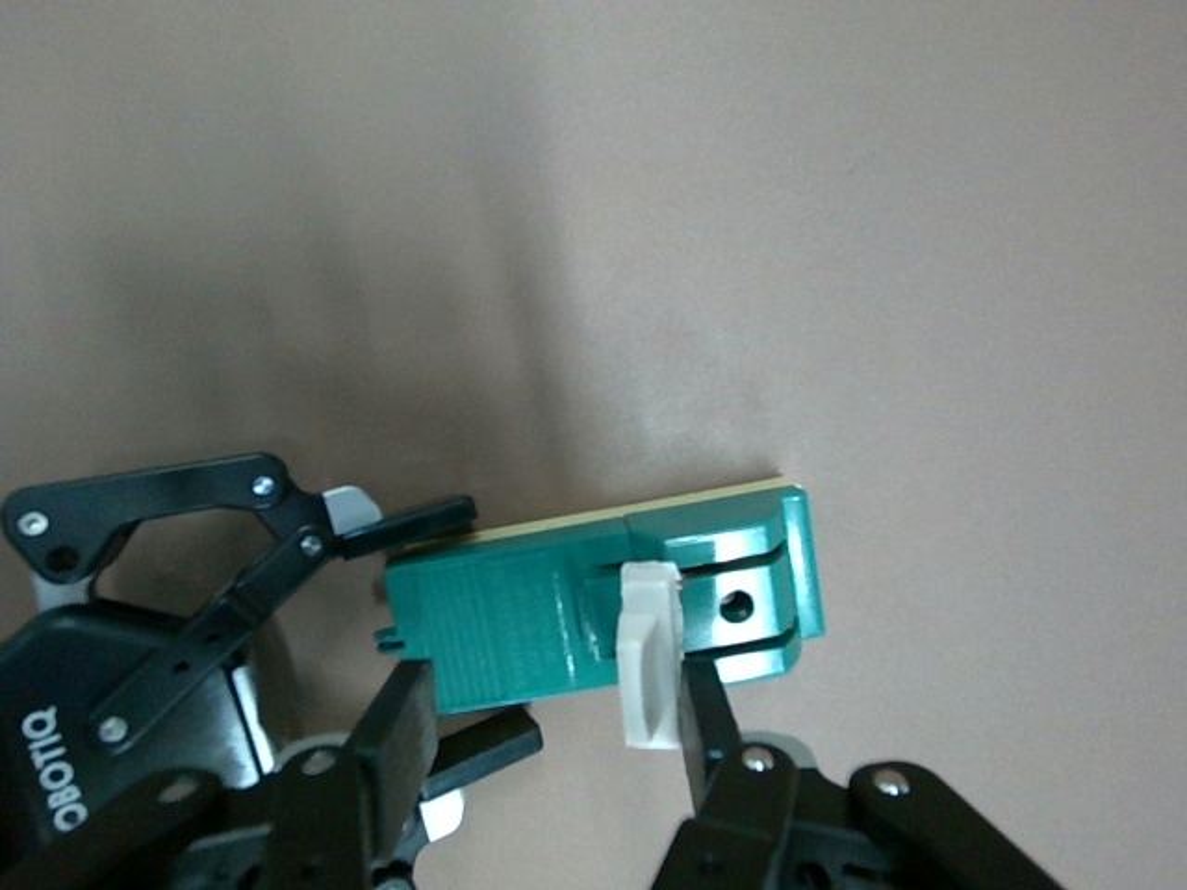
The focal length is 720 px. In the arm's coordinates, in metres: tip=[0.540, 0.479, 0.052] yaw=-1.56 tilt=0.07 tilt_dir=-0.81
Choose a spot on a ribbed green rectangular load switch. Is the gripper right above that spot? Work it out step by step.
Ribbed green rectangular load switch: pixel (512, 607)
Going straight down, the gripper lands at: (551, 653)
Offset right in the picture ≈ -0.010 m
Offset up in the picture ≈ 0.013 m
Picture right, in the arm's axes = (cos(yaw), sin(yaw)) = (cos(-1.56), sin(-1.56)) = (0.011, -1.000)
Picture up, in the arm's axes = (-sin(yaw), cos(yaw)) = (1.000, 0.011)
Move = offset right · picture right + offset up · picture up = -0.010 · (0.011, -1.000) + 0.013 · (1.000, 0.011) = (0.013, 0.010) m
Target = tip + move = (0.540, 0.479) + (0.013, 0.010) = (0.553, 0.489) m
Length of the move = √(0.013² + 0.010²) = 0.016 m
Lined up (within 0.02 m)? 0.016 < 0.02, so yes
